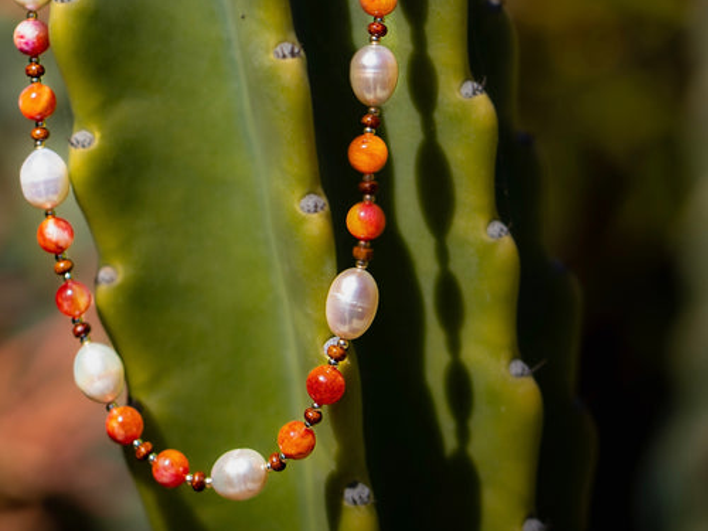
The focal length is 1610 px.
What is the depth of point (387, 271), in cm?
29.8
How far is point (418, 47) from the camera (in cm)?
28.5
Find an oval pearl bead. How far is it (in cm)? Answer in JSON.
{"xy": [351, 303], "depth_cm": 27.2}
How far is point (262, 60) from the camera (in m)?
0.268
